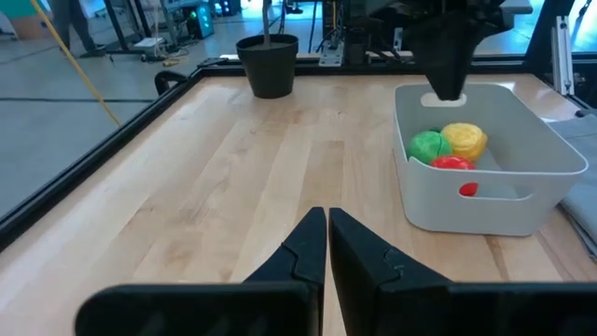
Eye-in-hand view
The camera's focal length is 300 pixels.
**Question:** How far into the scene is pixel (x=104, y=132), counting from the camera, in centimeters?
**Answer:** 240.6 cm

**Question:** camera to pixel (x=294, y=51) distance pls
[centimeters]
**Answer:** 56.1 cm

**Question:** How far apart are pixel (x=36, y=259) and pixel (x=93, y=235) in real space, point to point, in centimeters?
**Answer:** 5.3 cm

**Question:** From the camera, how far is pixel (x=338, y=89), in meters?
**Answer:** 0.612 m

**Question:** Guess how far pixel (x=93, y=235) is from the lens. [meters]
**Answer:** 0.329 m

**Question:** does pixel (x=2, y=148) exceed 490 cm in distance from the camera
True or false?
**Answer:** false

